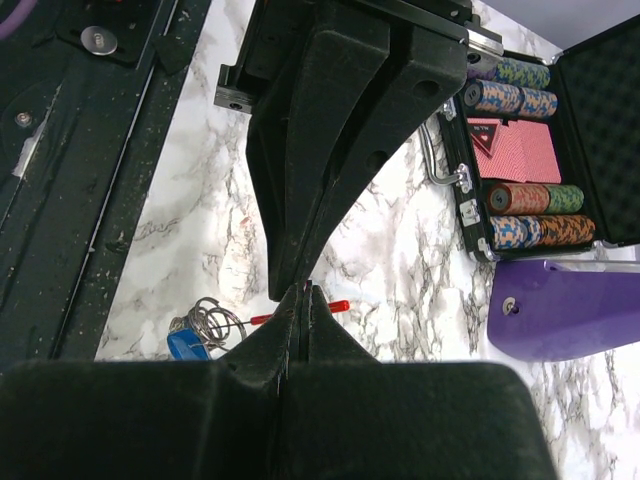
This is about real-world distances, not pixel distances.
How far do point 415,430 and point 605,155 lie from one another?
2.167 feet

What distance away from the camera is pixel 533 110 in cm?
54.1

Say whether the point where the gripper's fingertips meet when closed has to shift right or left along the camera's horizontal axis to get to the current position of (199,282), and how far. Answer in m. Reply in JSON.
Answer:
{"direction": "left", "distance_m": 0.104}

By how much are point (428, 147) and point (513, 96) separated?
14.6cm

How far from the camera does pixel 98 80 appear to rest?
1.174 ft

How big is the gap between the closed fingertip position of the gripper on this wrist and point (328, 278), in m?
0.254

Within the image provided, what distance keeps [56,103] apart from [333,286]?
0.989 feet

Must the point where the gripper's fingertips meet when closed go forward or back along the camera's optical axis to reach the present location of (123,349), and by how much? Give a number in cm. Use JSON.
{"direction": "forward", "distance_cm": 16.7}

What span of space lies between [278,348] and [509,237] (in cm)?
43.5

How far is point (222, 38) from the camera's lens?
41.9cm

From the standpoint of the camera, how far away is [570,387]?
1.640 ft

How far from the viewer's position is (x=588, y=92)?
56.3 centimetres

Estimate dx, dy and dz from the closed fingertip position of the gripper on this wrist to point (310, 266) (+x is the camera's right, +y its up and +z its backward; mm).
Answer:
(1, 9, -21)

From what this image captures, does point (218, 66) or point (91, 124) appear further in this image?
point (218, 66)

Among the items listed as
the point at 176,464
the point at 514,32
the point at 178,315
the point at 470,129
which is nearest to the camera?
the point at 176,464

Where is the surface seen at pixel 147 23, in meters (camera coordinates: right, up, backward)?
(-0.173, 0.217, -0.385)

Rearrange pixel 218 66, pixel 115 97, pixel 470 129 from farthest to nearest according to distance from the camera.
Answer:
pixel 470 129, pixel 218 66, pixel 115 97

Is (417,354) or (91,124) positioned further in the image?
(417,354)

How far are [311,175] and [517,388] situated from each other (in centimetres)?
11.8

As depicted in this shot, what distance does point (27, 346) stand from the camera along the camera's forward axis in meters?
0.294

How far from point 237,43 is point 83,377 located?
0.459 metres

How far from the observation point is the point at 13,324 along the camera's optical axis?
0.293m

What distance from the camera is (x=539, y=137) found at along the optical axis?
21.63 inches

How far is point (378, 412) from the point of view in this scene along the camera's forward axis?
0.103 feet

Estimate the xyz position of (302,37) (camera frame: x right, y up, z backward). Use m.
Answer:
(-0.006, 0.062, -0.118)

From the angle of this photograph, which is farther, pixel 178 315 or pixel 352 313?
pixel 352 313

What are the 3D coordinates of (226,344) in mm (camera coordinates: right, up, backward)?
(-85, -91, -347)
